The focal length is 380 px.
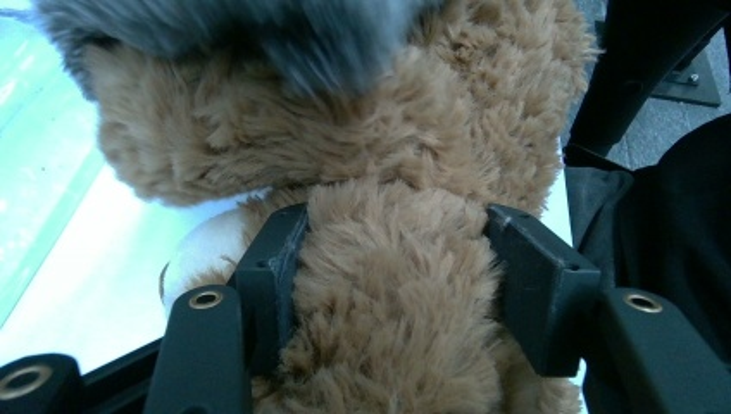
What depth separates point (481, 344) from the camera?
8.5 cm

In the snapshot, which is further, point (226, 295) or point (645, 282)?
point (645, 282)

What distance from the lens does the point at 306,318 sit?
8.2cm

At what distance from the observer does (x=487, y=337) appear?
86 mm

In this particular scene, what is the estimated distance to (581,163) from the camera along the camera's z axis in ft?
1.47

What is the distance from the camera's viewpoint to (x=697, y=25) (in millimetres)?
326

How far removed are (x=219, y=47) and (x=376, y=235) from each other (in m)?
0.06

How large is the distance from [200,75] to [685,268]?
31.0cm

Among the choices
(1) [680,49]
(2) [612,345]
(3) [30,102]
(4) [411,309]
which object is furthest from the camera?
(1) [680,49]

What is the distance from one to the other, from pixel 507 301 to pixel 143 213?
0.669ft

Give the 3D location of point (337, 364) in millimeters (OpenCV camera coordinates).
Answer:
(-6, 32, 77)

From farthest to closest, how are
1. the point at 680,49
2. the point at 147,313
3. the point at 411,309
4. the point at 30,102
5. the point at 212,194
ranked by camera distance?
the point at 680,49 → the point at 30,102 → the point at 147,313 → the point at 212,194 → the point at 411,309

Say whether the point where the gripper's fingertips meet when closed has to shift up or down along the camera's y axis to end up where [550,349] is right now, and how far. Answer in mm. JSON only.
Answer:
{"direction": "down", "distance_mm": 21}

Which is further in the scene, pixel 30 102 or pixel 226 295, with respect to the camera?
pixel 30 102

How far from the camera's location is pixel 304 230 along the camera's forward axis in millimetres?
93

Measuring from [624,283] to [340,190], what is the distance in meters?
0.28

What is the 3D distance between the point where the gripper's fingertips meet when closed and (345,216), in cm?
2.5

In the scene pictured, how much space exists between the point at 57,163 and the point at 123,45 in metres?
0.19

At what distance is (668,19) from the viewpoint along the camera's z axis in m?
0.33

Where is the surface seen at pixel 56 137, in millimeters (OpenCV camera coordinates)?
(-195, -44, 234)

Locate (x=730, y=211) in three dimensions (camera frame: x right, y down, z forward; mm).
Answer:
(249, 3, 254)

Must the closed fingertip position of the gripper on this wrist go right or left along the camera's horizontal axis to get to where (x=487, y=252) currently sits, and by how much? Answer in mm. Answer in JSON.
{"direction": "right", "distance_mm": 21}

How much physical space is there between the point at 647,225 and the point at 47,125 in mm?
437

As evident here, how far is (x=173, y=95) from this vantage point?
0.297ft

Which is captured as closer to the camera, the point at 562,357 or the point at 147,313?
the point at 562,357

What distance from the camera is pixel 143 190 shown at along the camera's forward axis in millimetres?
105

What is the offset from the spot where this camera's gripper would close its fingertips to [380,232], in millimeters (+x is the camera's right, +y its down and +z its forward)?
(-6, -1, -24)
